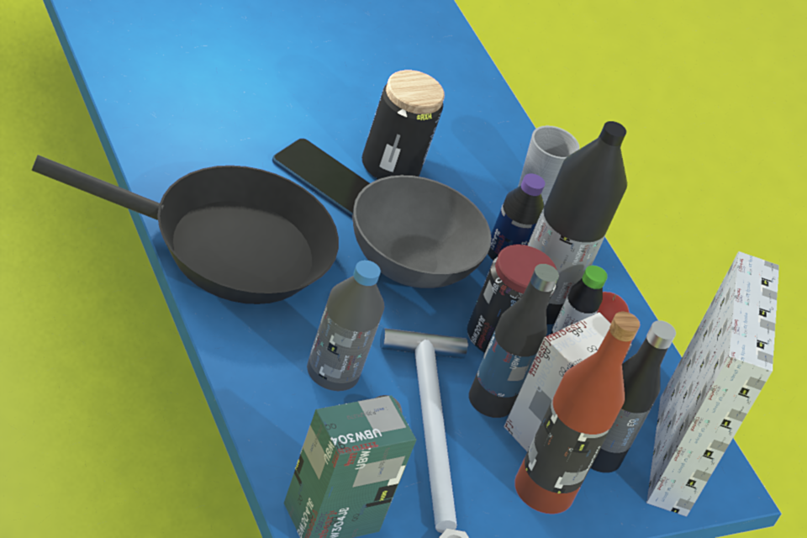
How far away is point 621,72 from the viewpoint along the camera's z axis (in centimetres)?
395.6

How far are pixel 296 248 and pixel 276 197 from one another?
8.4 cm

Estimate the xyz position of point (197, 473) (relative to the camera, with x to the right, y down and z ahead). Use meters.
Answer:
(-0.328, 0.327, 2.833)

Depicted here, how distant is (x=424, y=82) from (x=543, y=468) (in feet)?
2.05

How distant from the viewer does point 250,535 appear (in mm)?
2772

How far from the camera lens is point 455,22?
9.340 feet

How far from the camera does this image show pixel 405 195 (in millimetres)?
2441

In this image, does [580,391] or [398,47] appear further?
[398,47]

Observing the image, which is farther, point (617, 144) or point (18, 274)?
point (18, 274)

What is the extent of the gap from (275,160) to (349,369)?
1.380 ft

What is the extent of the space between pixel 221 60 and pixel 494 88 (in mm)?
430

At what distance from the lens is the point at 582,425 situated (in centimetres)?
203.9

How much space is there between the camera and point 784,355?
3411 mm

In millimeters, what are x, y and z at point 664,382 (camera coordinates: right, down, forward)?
(349, 152, 2367)

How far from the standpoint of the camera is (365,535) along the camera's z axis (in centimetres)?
205.2

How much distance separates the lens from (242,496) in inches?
111.15

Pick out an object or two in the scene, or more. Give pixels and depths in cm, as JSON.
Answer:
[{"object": "bowl", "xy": [419, 231], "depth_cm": 244.6}, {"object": "box", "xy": [349, 469], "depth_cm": 193.3}]

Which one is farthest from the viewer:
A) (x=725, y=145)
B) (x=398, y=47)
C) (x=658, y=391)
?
(x=725, y=145)
